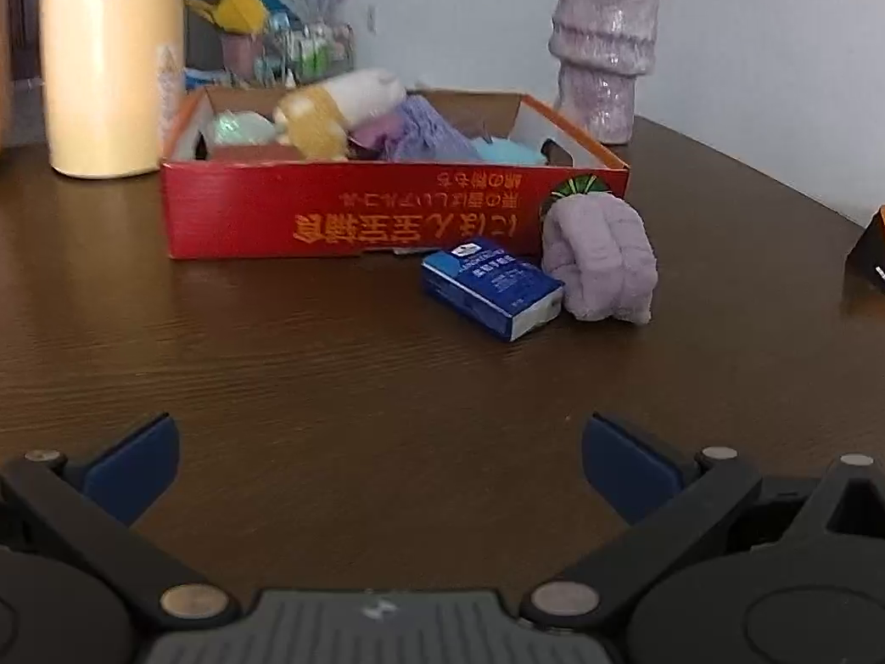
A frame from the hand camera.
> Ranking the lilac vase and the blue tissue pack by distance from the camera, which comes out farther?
lilac vase
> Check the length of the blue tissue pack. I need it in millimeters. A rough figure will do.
81
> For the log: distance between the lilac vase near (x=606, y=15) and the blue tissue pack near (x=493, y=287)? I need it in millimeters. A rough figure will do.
471
